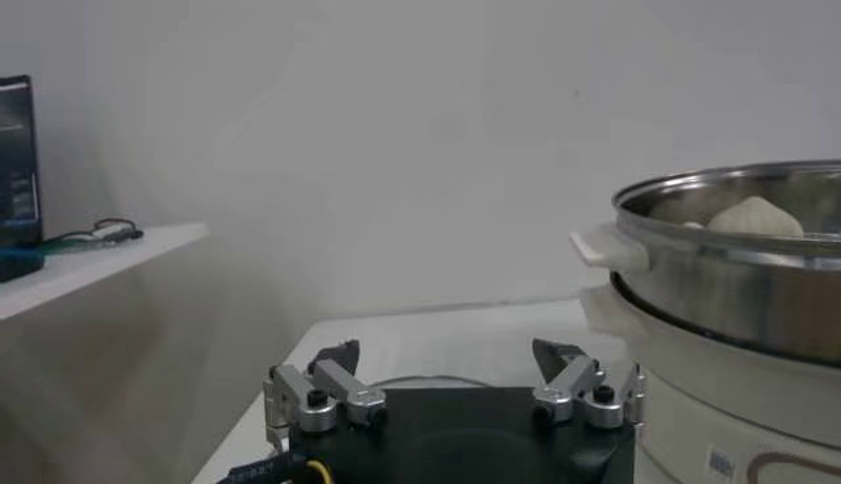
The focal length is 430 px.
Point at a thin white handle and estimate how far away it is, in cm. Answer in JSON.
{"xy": [609, 249], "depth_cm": 33.6}
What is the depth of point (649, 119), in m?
0.635
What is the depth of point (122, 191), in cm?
74.2
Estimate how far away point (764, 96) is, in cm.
61.2
